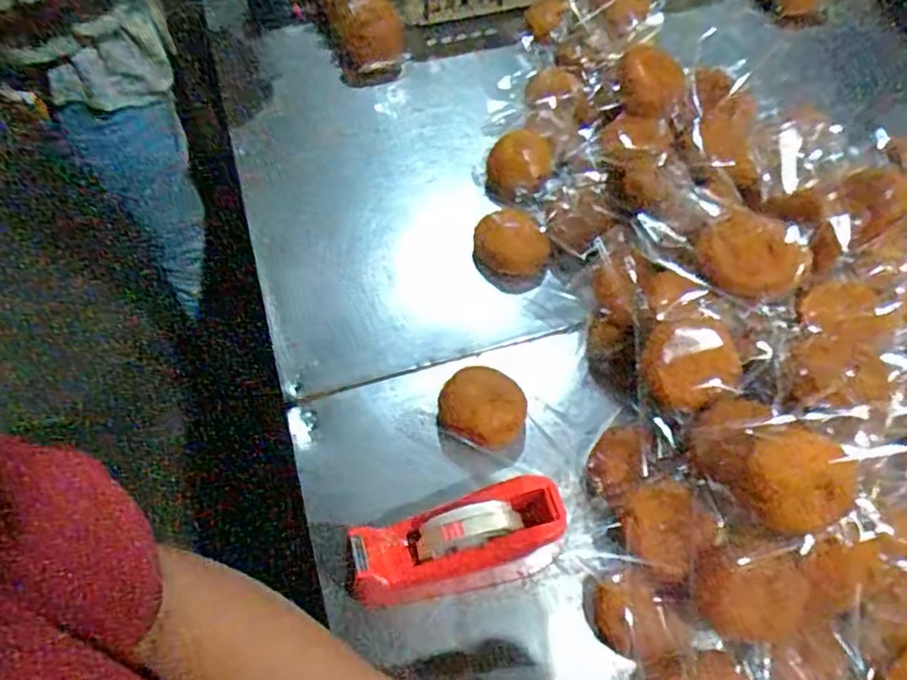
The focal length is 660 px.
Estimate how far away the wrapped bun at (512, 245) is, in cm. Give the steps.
Opposite edges: (512, 208), (512, 293)
True size ≈ 10.7 cm
Size in the image = 293 − 208 = 85 px
Distance = focal length × true size / size in the image = 660 × 10.7 / 85 = 83.1 cm
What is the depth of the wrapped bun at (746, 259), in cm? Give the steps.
Opposite edges: (694, 254), (811, 254)
True size ≈ 12.4 cm
Size in the image = 811 − 694 = 117 px
Distance = focal length × true size / size in the image = 660 × 12.4 / 117 = 69.9 cm
